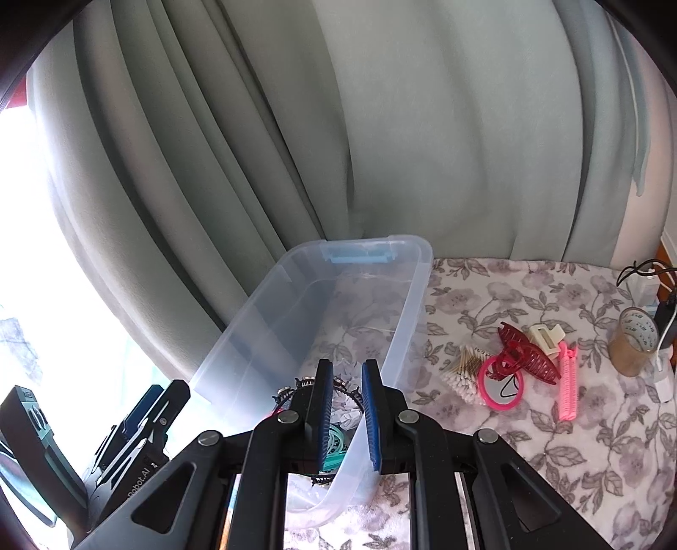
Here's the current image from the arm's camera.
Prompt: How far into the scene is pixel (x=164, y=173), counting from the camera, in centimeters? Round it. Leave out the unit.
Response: 21

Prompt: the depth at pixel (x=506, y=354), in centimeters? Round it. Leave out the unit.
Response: 27

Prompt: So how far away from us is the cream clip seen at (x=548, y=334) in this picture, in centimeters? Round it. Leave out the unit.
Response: 27

